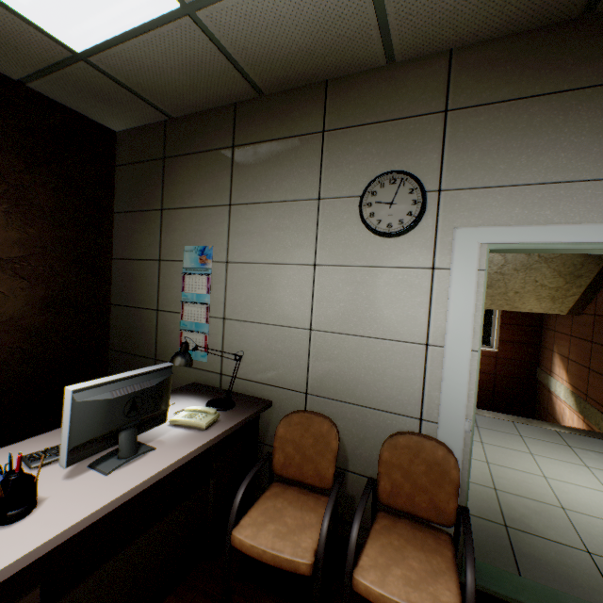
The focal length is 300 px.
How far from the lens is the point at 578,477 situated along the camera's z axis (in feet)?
10.2

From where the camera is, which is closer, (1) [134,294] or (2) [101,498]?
(2) [101,498]

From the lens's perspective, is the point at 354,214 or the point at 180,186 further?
the point at 180,186

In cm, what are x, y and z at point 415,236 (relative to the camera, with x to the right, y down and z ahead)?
(74, -42, 196)

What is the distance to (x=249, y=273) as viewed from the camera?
250cm

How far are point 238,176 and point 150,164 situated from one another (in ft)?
3.61

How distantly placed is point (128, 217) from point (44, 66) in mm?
1243

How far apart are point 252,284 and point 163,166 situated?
1.53 m

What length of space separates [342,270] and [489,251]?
3.03 ft

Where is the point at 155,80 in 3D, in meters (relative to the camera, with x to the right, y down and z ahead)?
(-1.12, -1.70, 2.32)

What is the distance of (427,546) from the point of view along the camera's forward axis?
1.57 metres

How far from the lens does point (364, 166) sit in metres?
2.09

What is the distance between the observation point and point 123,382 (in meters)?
1.44

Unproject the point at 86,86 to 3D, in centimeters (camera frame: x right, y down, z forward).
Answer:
(-174, -174, 244)

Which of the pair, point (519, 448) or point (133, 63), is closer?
point (133, 63)

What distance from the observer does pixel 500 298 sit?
6.37 meters

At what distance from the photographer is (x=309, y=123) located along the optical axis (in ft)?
7.41

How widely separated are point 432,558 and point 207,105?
3489 millimetres

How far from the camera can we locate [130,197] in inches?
122

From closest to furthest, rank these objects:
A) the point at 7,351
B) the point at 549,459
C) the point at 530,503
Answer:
the point at 7,351, the point at 530,503, the point at 549,459

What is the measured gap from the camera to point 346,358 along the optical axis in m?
2.16

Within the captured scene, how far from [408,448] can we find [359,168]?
1.86 m

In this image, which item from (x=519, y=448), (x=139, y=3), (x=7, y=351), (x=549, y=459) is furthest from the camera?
(x=519, y=448)
